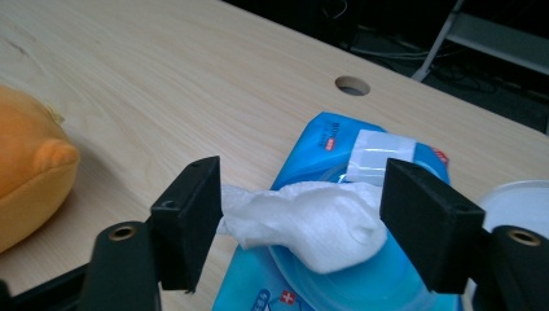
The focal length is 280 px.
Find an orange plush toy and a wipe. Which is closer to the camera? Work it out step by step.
Orange plush toy: pixel (39, 154), depth ≈ 17.3 cm
Wipe: pixel (315, 217), depth ≈ 14.1 cm
Compare the depths: 14.1 < 17.3
Closer to the camera: wipe
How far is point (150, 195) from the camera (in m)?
0.239
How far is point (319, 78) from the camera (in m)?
0.396
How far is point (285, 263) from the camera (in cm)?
14.8
